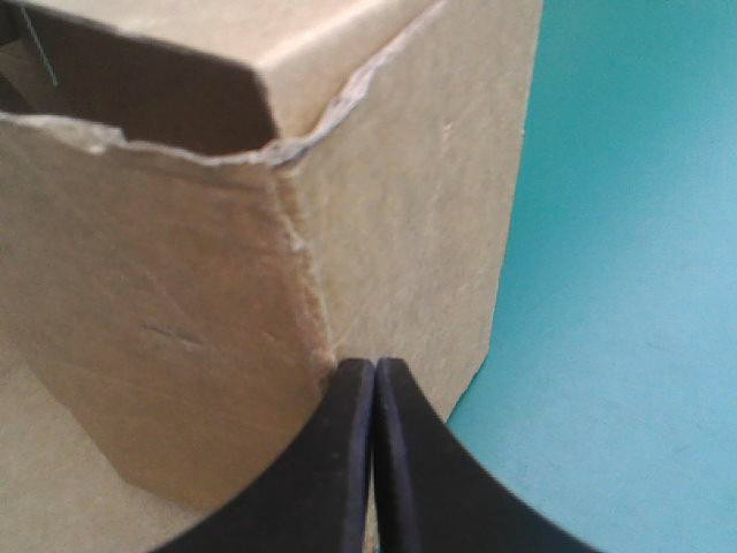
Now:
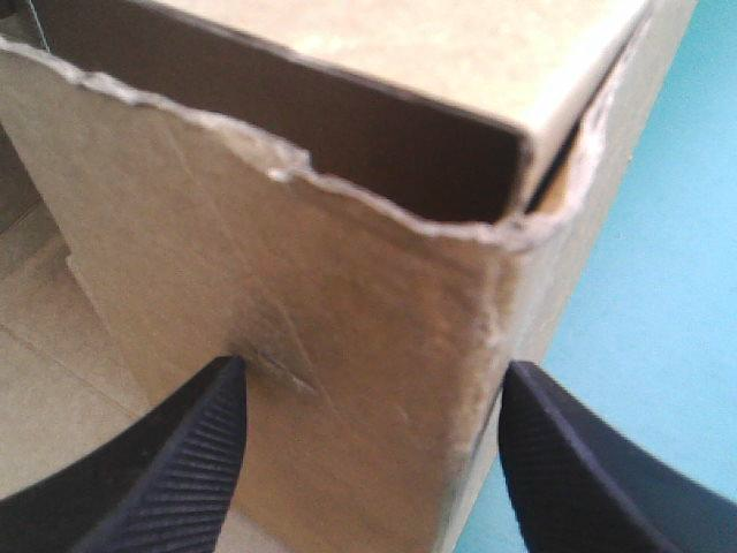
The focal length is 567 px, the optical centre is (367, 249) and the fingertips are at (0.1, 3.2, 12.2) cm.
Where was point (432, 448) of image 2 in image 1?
[300, 361]
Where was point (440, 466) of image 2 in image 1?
[311, 375]
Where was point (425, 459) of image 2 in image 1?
[300, 373]
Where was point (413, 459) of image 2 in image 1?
[292, 378]
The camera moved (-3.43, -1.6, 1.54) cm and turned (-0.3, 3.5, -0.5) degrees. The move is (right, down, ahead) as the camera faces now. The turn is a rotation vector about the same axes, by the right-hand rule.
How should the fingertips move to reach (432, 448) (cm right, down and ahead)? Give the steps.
Match in image 1: (300, 361)
Lens distortion: small
Corrected for the turn = (300, 361) rotated by (0.3, -3.5, 0.5) degrees = (264, 358)
Shift in x = 264 - 432 = -168 px
Pixels from centre = 264 - 367 = -103 px
Depth = (focal length · move right - pixels from centre · move ahead) / shift = (567 · (-3.43) - (-103) · 1.54) / (-168) = (-1944.81 - (-158.62)) / (-168) = -1786.19 / (-168) = 10.6 cm
Right of the camera = (x - centre x) · depth / focal length = (432 - 367) · 10.6 / 567 = 1.2 cm
Down from the camera = (y - centre y) · depth / focal length = (448 - 249) · 10.6 / 567 = 3.7 cm
From the fingertips = (right, down, depth) - fingertips = (1.2, 3.7, 10.6) - (0.1, 3.2, 12.2) = (1.1, 0.5, -1.6) cm
Between the fingers? yes
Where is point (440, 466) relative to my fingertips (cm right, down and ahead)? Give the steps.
Match in image 1: (311, 375)
Lens distortion: small
Corrected for the turn = (311, 375) rotated by (0.3, -3.5, 0.5) degrees = (275, 372)
Shift in x = 275 - 440 = -165 px
Pixels from centre = 275 - 367 = -92 px
Depth = (focal length · move right - pixels from centre · move ahead) / shift = (567 · (-3.43) - (-92) · 1.54) / (-165) = (-1944.81 - (-141.68)) / (-165) = -1803.13 / (-165) = 10.9 cm
Right of the camera = (x - centre x) · depth / focal length = (440 - 367) · 10.9 / 567 = 1.4 cm
Down from the camera = (y - centre y) · depth / focal length = (466 - 249) · 10.9 / 567 = 4.2 cm
From the fingertips = (right, down, depth) - fingertips = (1.4, 4.2, 10.9) - (0.1, 3.2, 12.2) = (1.3, 1.0, -1.3) cm
Between the fingers? yes
